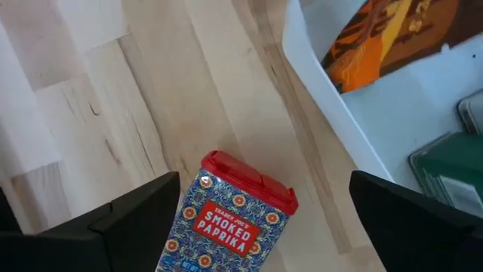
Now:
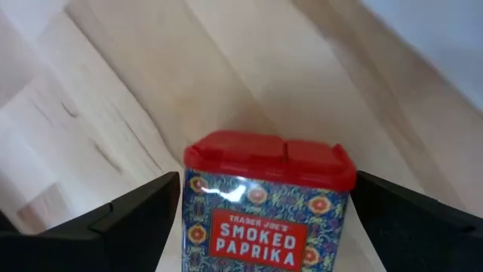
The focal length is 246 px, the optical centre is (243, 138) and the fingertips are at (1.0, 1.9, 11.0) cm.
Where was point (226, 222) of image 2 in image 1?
[211, 211]
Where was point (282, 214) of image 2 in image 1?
[248, 217]
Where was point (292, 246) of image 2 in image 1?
[246, 239]
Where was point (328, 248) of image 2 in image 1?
[267, 246]
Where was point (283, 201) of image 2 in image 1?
[253, 209]
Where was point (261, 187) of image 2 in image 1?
[243, 196]
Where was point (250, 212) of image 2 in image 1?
[230, 210]
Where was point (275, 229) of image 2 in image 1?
[240, 225]
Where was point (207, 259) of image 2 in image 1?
[189, 232]
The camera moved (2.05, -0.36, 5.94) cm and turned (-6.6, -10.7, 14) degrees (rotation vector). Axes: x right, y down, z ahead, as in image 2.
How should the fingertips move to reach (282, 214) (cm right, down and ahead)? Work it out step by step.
In image 1: (248, 217)
Lens distortion: small
Corrected for the turn = (248, 217) rotated by (6.6, 10.7, -14) degrees = (309, 180)
Disparity in y = 180 − 214 = -34 px
Pixels from centre = 180 − 138 = 42 px
Depth = (focal length × move down − pixels from centre × move ahead) / disparity = (246 × (-0.36) − 42 × 5.94) / (-34) = (-88.56 − 249.48) / (-34) = -338.04 / (-34) = 9.9 cm
Right of the camera = (x − centre x) × depth / focal length = (282 − 243) × 9.9 / 246 = 1.6 cm
Down from the camera = (y − centre y) × depth / focal length = (214 − 138) × 9.9 / 246 = 3.1 cm
Offset = (right, down, depth) − fingertips = (1.6, 3.1, 9.9) − (1.0, 1.9, 11.0) = (0.6, 1.2, -1.1) cm
Would closing now pinch that exact spot? yes
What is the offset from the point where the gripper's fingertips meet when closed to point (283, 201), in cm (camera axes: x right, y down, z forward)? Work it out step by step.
In image 1: (253, 209)
Lens distortion: small
Corrected for the turn = (253, 209) rotated by (6.6, 10.7, -14) degrees = (312, 171)
Disparity in y = 171 − 201 = -30 px
Pixels from centre = 171 − 138 = 33 px
Depth = (focal length × move down − pixels from centre × move ahead) / disparity = (246 × (-0.36) − 33 × 5.94) / (-30) = (-88.56 − 196.02) / (-30) = -284.58 / (-30) = 9.5 cm
Right of the camera = (x − centre x) × depth / focal length = (283 − 243) × 9.5 / 246 = 1.5 cm
Down from the camera = (y − centre y) × depth / focal length = (201 − 138) × 9.5 / 246 = 2.4 cm
Offset = (right, down, depth) − fingertips = (1.5, 2.4, 9.5) − (1.0, 1.9, 11.0) = (0.5, 0.5, -1.5) cm
Would closing now pinch that exact spot? yes
